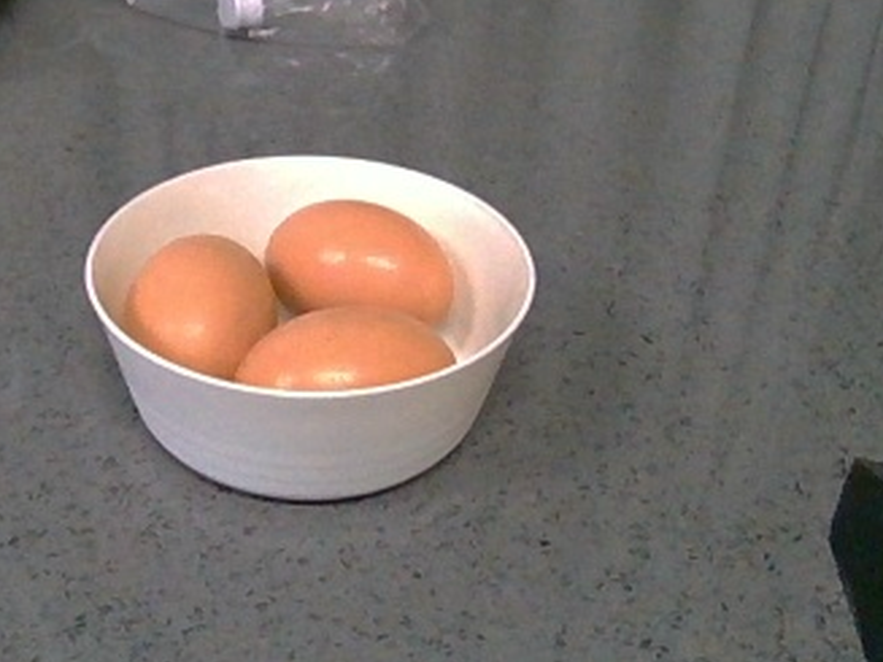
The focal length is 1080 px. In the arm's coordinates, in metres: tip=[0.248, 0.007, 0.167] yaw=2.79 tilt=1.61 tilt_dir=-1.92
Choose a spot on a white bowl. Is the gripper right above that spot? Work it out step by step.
White bowl: at (252, 439)
Spot straight below the gripper: below the image
Gap right in the image ≈ -0.020 m
Gap up in the image ≈ 0.125 m
Image right, in the arm's axes = (cos(yaw), sin(yaw)) = (cos(2.79), sin(2.79)) = (-0.939, 0.344)
Image up, in the arm's axes = (-sin(yaw), cos(yaw)) = (-0.344, -0.939)
Move = gap right × image right + gap up × image up = -0.020 × (-0.939, 0.344) + 0.125 × (-0.344, -0.939) = (-0.024, -0.124) m
Goal = tip + move = (0.248, 0.007) + (-0.024, -0.124) = (0.224, -0.117) m
Length of the move = √((-0.024)² + (-0.124)²) = 0.126 m
Lined up (within 0.02 m)? 0.126 ≥ 0.02, so no
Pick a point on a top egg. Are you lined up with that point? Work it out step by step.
Top egg: at (341, 249)
Spot straight below the gripper: below the image
Gap right in the image ≈ 0.002 m
Gap up in the image ≈ 0.194 m
Image right, in the arm's axes = (cos(yaw), sin(yaw)) = (cos(2.79), sin(2.79)) = (-0.939, 0.344)
Image up, in the arm's axes = (-sin(yaw), cos(yaw)) = (-0.344, -0.939)
Move = gap right × image right + gap up × image up = 0.002 × (-0.939, 0.344) + 0.194 × (-0.344, -0.939) = (-0.069, -0.181) m
Goal = tip + move = (0.248, 0.007) + (-0.069, -0.181) = (0.179, -0.174) m
Length of the move = √((-0.069)² + (-0.181)²) = 0.194 m
Lined up (within 0.02 m)? 0.194 ≥ 0.02, so no
